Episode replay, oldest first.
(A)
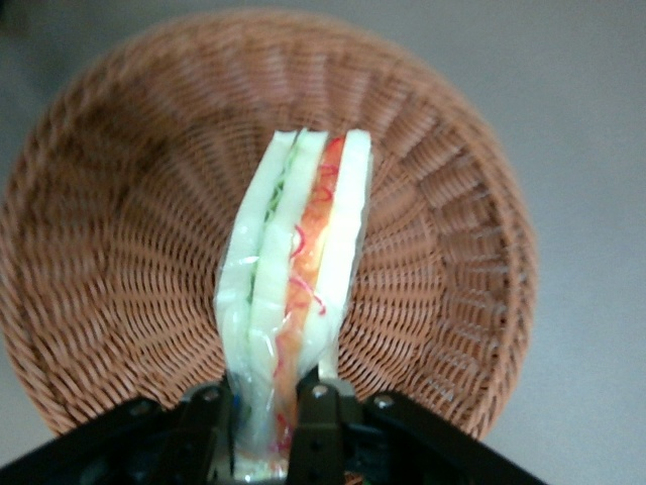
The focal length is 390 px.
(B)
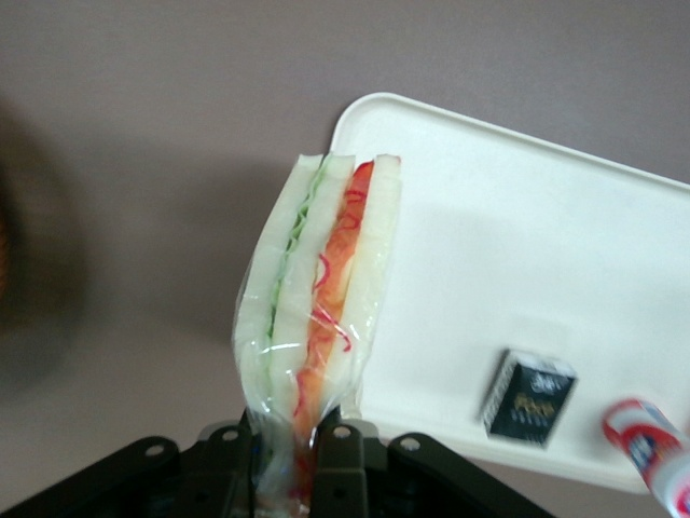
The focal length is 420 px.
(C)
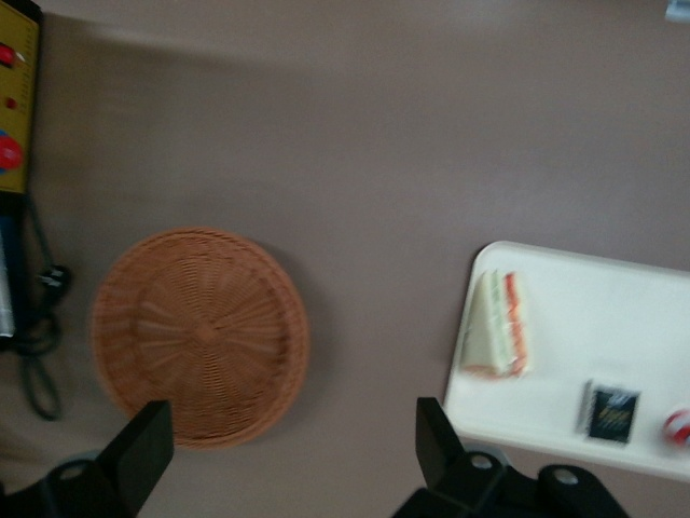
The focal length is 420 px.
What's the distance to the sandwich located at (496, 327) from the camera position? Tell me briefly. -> Maybe 55.0 cm.
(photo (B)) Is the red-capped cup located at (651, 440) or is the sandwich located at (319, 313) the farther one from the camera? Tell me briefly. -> The red-capped cup is deeper.
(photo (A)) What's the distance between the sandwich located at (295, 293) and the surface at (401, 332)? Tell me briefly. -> About 14.2 cm apart.
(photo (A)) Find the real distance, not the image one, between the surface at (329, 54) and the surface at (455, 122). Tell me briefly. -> Somewhere around 7.1 cm.
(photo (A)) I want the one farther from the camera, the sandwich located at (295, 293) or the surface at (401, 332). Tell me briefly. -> I'd go with the surface at (401, 332).
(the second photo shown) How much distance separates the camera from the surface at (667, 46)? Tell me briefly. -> Maybe 29.0 cm.
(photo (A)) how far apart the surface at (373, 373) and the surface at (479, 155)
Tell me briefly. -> approx 15.2 cm
